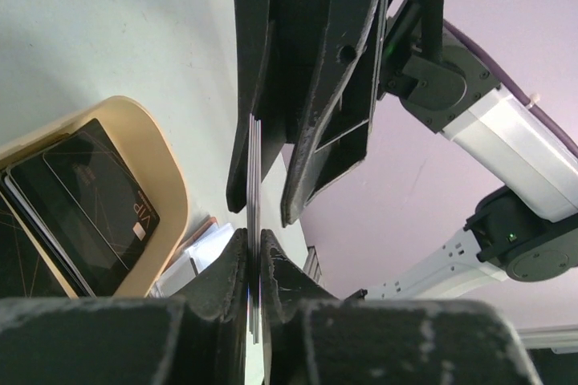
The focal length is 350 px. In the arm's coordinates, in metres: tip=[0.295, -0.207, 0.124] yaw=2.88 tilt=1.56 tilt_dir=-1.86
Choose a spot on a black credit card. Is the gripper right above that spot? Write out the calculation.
Black credit card: at (84, 160)
Where the gripper would land: (79, 274)
Gap right in the image ≈ -0.024 m
Gap up in the image ≈ 0.061 m
Image right, in the arm's axes = (cos(yaw), sin(yaw)) = (cos(2.88), sin(2.88)) = (-0.966, 0.259)
Image up, in the arm's axes = (-sin(yaw), cos(yaw)) = (-0.259, -0.966)
Move = gap right · image right + gap up · image up = -0.024 · (-0.966, 0.259) + 0.061 · (-0.259, -0.966) = (0.007, -0.065) m
New position = tip + move = (0.295, -0.207) + (0.007, -0.065) = (0.302, -0.272) m
Length of the move = √(0.007² + (-0.065)²) = 0.065 m
Lined up (within 0.02 m)? 0.065 ≥ 0.02, so no
